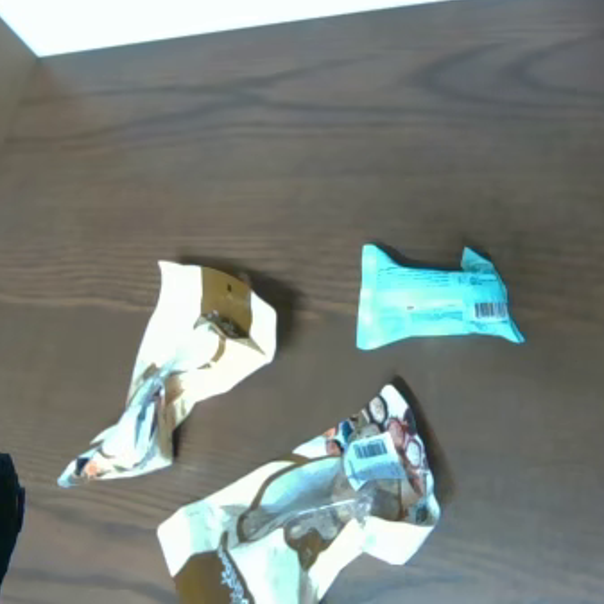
Suppose the robot wants the wrapper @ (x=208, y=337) dead centre in its view. Should it rotate the camera left or right?
(A) left (B) right
A
Going straight to the wrapper from the barcode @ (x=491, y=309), does the wrist move toward the image's right or left side?
(A) right (B) left
B
After a vertical cut through the gripper's center, which piece, left or right, should I keep to hold on to the barcode?
(A) right (B) left
A
Suppose a camera move to centre the teal packet @ (x=420, y=302) is too small. Which side of centre will the teal packet @ (x=420, y=302) still be on, right or left?
(A) left (B) right
B
Which direction, left or right, would you tug the teal packet @ (x=420, y=302) to get it farther from the middle of the image?
(A) left (B) right
B
